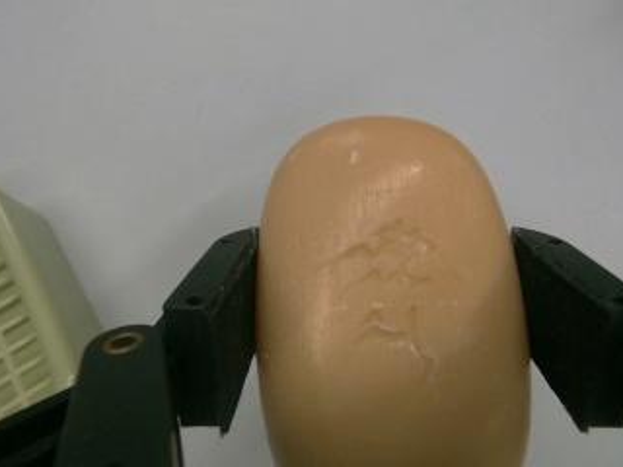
1. How far does the camera sit from the soap bar at (390, 292)?
1. 77 millimetres
2. 39 millimetres
1.
2. Find the depth of the point at (446, 360).
1. 72 millimetres
2. 169 millimetres
3. 258 millimetres
4. 111 millimetres
1.
3. The point at (366, 41) and the point at (433, 273): which of them is farther from the lens?
1. the point at (366, 41)
2. the point at (433, 273)
1.
4. For this image, is the camera closer to the point at (312, 148) or not, when compared with the point at (614, 372)?
1. Yes
2. No
2.
5. distance the soap bar at (390, 292) and the point at (614, 372)
1. 78 millimetres
2. 38 millimetres
2.
6. How far is the point at (557, 63) from me, looking through this camera?
1. 335 millimetres
2. 229 millimetres
3. 156 millimetres
4. 107 millimetres
2.
